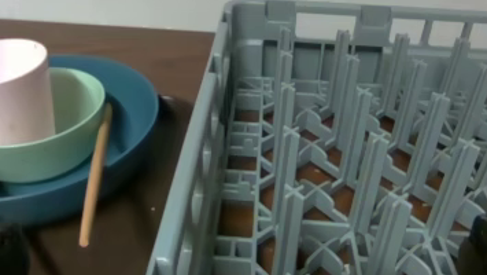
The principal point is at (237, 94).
Query: where is the pink cup relative to the camera? answer as x, y, z in cm, using x right, y down, z forward.
Result: [-17.7, -2.5, 34.8]
